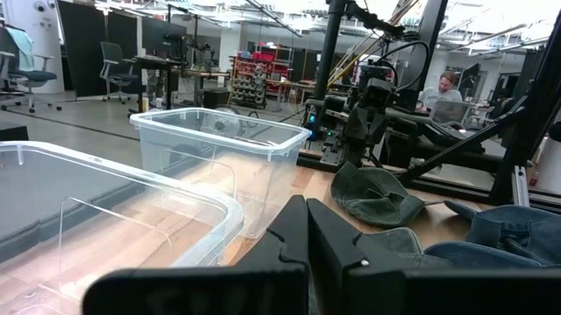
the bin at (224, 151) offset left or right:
left: 9.2 cm
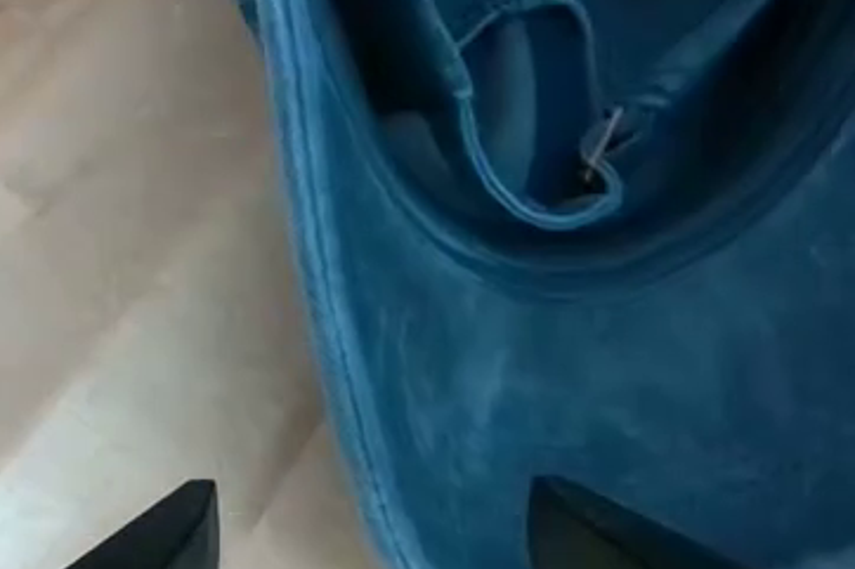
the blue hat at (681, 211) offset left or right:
right: 7.3 cm
